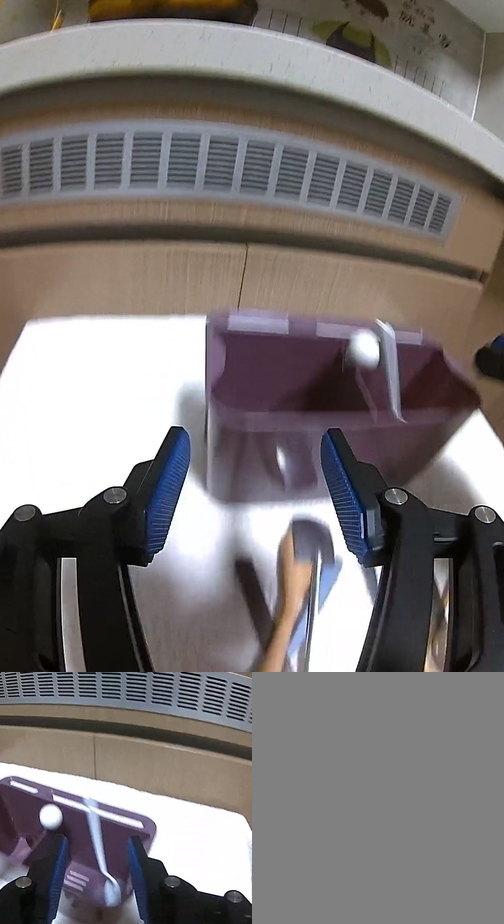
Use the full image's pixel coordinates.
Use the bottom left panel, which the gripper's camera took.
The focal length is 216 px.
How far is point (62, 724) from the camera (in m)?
0.373
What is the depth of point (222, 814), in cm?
32.4
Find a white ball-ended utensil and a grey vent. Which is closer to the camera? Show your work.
White ball-ended utensil: at (50, 816), depth ≈ 18.3 cm
Grey vent: at (122, 691), depth ≈ 29.0 cm
Depths: 18.3 < 29.0
Closer to the camera: white ball-ended utensil
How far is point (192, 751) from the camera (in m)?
0.308
